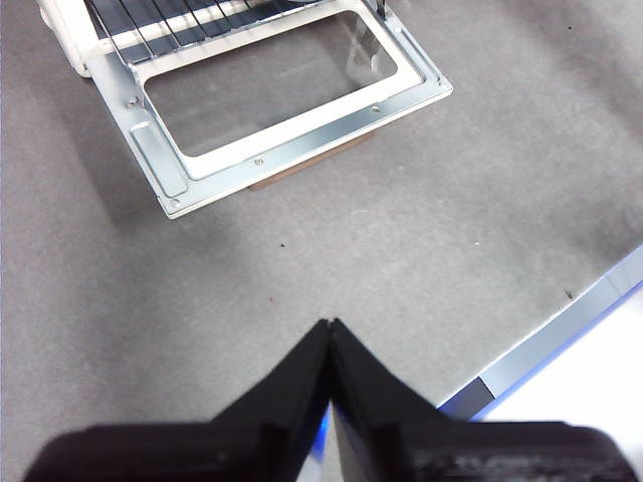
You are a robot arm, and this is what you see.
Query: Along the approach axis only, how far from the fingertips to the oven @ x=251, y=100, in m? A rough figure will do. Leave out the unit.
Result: 0.36
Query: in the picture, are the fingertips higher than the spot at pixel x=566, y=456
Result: yes
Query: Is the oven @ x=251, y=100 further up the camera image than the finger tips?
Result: yes
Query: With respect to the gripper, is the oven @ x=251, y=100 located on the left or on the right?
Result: left
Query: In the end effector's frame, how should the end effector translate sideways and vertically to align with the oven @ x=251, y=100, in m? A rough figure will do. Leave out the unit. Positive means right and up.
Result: -0.08, 0.04
